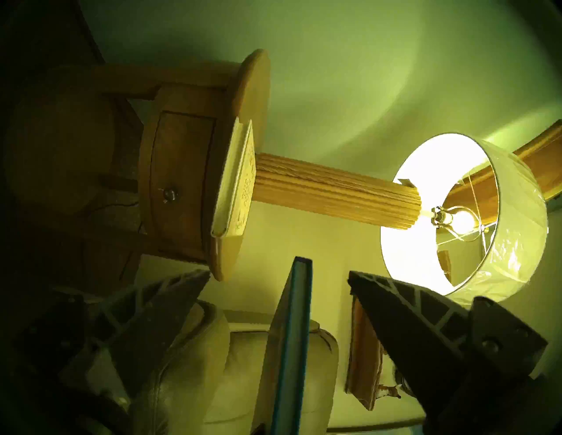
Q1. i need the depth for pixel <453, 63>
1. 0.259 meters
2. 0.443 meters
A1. 2

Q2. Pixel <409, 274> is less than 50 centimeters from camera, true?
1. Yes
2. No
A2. 2

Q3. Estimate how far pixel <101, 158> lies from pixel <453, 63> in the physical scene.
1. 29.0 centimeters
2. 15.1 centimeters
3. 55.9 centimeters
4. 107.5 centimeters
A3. 4

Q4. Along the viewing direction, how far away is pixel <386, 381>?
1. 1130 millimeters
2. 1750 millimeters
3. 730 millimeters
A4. 1

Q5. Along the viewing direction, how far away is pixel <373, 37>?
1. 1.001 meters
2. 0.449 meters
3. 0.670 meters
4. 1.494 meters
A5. 2

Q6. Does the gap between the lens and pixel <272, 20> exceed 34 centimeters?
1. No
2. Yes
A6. 2

